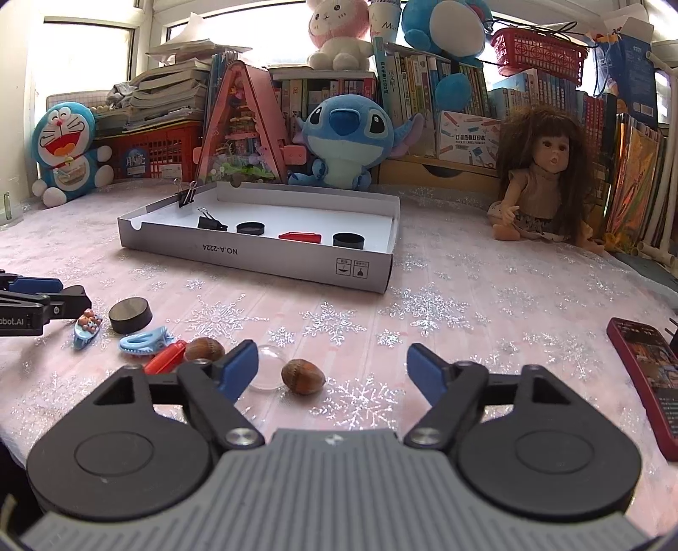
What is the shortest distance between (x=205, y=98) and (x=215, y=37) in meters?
0.17

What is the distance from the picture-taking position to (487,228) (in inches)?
18.15

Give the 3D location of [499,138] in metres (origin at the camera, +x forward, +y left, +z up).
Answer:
(0.500, -0.310, 0.247)

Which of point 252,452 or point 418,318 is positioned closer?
point 252,452

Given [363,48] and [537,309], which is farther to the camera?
[363,48]

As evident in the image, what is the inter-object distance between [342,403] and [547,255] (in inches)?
14.70

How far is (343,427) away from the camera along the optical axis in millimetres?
142

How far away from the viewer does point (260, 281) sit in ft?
0.86

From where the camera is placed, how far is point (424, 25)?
0.47 metres

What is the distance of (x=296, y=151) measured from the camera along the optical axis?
0.51 meters

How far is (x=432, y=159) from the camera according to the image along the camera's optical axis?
1.781 feet

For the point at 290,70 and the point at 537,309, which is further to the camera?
the point at 290,70

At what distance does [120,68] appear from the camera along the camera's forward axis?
669 millimetres

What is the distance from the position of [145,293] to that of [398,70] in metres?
0.60

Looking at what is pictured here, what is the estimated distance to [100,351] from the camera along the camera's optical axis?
162mm

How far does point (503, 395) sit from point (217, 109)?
0.55 m

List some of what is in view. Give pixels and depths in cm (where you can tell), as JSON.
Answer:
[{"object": "clear dome", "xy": [266, 367]}, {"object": "blue clip", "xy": [147, 340], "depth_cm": 16.6}, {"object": "brown nut", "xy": [304, 375], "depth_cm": 15.9}, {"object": "doll", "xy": [538, 178], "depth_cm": 42.0}, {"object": "dark red phone", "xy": [645, 364]}, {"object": "small figure clip", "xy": [87, 331], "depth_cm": 16.7}]

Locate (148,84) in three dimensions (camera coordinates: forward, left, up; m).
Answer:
(0.528, 0.420, 0.415)
